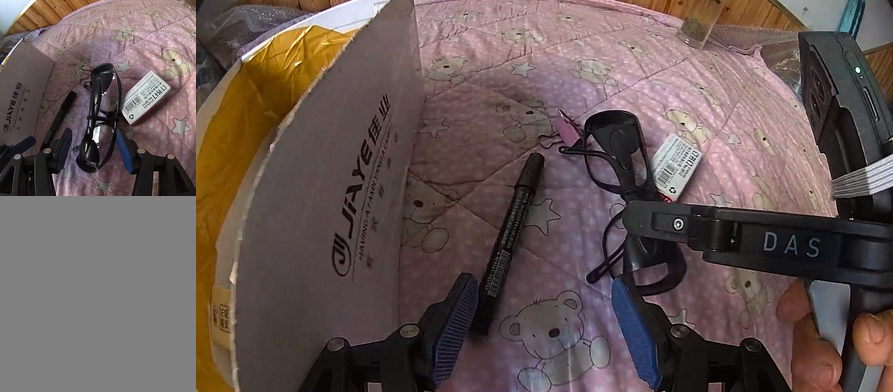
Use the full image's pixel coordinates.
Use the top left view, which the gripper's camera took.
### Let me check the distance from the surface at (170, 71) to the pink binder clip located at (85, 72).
15.1 cm

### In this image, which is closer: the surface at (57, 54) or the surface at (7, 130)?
The surface at (7, 130)

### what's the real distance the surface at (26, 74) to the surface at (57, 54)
13.2 cm

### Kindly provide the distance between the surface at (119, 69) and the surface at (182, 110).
11.6 cm

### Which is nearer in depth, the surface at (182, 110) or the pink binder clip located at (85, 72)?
The surface at (182, 110)

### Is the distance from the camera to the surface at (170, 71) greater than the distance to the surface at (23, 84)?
Nope

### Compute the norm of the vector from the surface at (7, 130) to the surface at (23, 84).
10.1 cm

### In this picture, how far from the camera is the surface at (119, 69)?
16.7 cm

